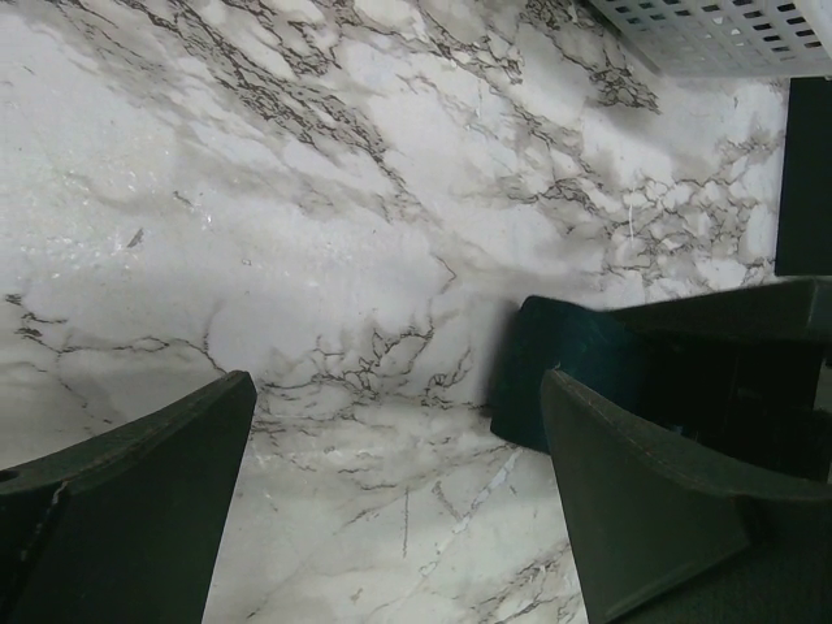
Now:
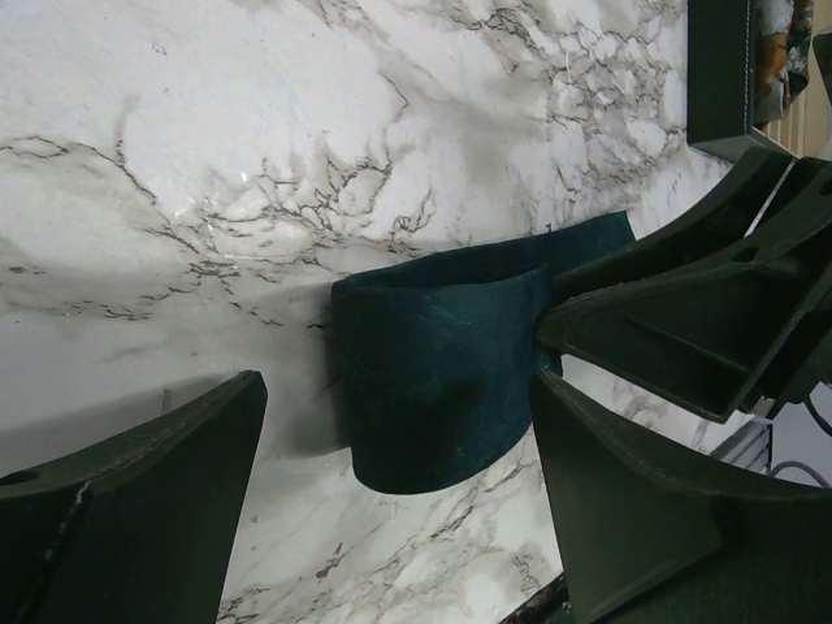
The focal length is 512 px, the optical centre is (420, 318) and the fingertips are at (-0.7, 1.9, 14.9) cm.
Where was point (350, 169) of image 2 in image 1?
[393, 338]
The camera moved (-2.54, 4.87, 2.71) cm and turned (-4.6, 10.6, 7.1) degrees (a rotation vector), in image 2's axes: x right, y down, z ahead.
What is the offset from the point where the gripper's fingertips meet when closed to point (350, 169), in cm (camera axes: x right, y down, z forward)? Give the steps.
Same point in image 1: (393, 338)
Lens distortion: small
Corrected for the turn = (393, 338) rotated by (4.6, -10.6, -7.1) degrees = (296, 306)
Parallax in y = 306 - 169 = 137 px
Pixels from centre = 306 - 318 = -12 px
Depth = (focal length * move down - pixels from centre * move ahead) / parallax = (512 * 4.87 - (-12) * 2.71) / 137 = (2493.44 - (-32.52)) / 137 = 2525.96 / 137 = 18.4 cm
Right of the camera = (x - centre x) * depth / focal length = (350 - 420) * 18.4 / 512 = -2.5 cm
Down from the camera = (y - centre y) * depth / focal length = (169 - 318) * 18.4 / 512 = -5.4 cm
From the fingertips = (right, down, depth) - fingertips = (-2.5, -5.4, 18.4) - (-0.7, 1.9, 14.9) = (-1.8, -7.3, 3.5) cm
Is that point where the fingertips would close? no
